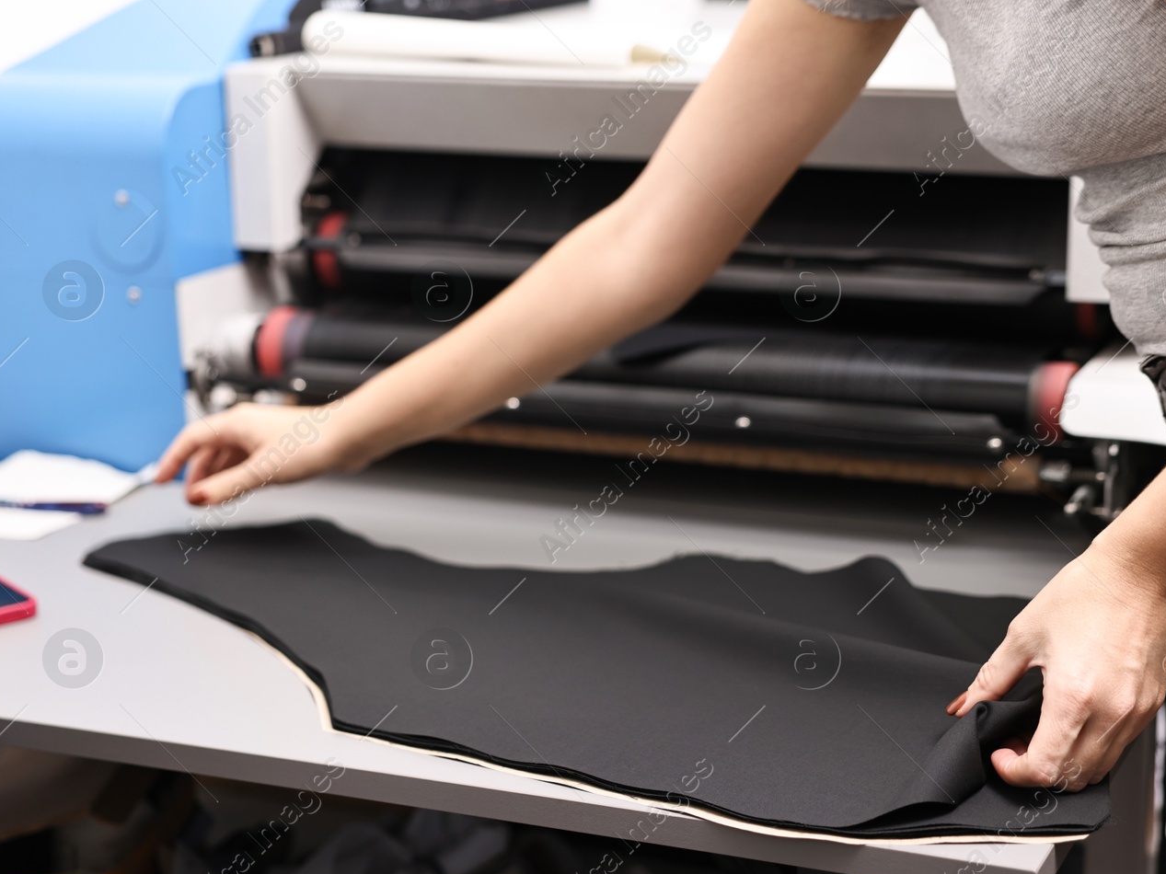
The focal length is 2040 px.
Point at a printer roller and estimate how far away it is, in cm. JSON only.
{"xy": [723, 366], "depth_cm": 164.4}
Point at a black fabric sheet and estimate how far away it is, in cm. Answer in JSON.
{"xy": [644, 673], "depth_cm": 142.1}
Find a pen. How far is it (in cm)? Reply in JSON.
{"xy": [46, 506], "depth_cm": 174.8}
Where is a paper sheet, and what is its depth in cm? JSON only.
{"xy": [31, 489], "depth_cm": 177.8}
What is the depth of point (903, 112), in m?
1.59
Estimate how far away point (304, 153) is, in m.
1.81
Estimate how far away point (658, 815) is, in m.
1.28
